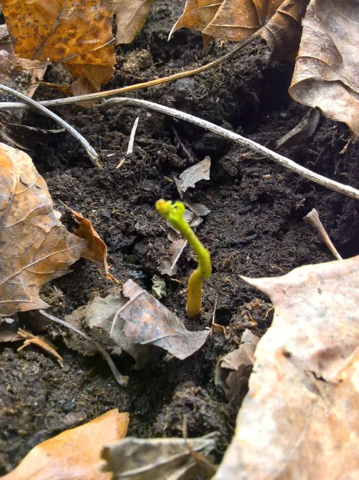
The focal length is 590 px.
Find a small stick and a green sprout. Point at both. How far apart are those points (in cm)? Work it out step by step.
Small stick: pixel (95, 344), depth ≈ 19.1 cm
Green sprout: pixel (198, 250), depth ≈ 17.4 cm
Gap across the image ≈ 4.5 cm
Depth gap = 19.1 - 17.4 = 1.7 cm
Distance = √(gap across the image² + depth gap²) = √(4.5² + 1.7²) = 4.8 cm
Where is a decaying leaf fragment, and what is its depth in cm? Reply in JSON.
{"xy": [142, 325], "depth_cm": 18.1}
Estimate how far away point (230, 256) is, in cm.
22.1
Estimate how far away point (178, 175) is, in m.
0.249
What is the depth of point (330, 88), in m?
0.225
